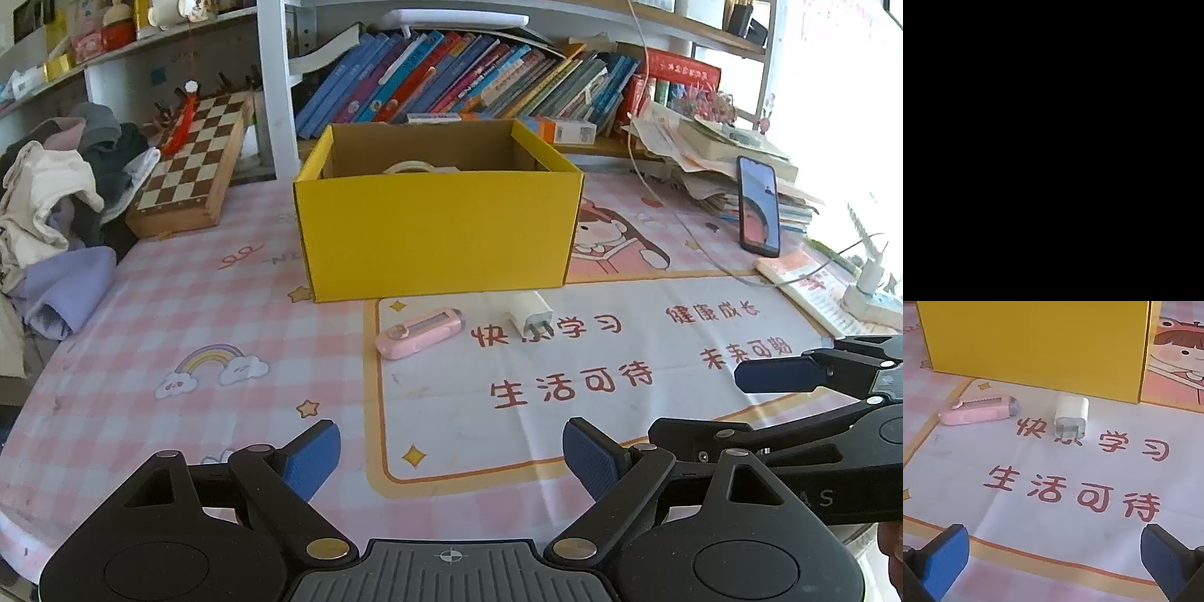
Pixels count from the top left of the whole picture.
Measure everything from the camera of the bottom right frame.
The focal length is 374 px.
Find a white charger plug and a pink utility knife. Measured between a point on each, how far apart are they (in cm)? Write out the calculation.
White charger plug: pixel (1071, 417), depth: about 30.6 cm
Pink utility knife: pixel (980, 412), depth: about 33.5 cm
Gap in the image plane: about 8.2 cm
Depth gap = 33.5 - 30.6 = 2.9 cm
Straight-line distance = sqrt(gap in the image plane^2 + depth gap^2) = sqrt(8.2^2 + 2.9^2) = 8.7 cm
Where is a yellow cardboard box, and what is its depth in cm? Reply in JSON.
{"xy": [1035, 329], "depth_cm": 33.3}
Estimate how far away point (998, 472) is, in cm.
29.6
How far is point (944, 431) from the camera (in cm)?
33.5
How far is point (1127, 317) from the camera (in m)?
0.296
